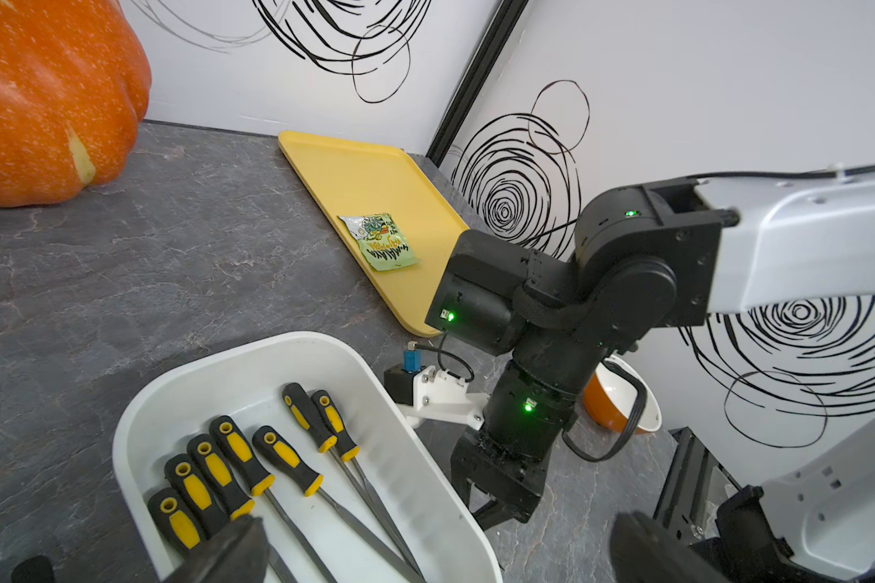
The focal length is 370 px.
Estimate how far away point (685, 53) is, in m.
0.564
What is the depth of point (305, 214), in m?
0.490
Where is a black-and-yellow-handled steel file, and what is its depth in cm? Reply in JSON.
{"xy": [229, 437], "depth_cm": 26.8}
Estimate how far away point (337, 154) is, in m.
0.613
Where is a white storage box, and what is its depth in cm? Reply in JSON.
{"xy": [233, 382], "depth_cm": 27.5}
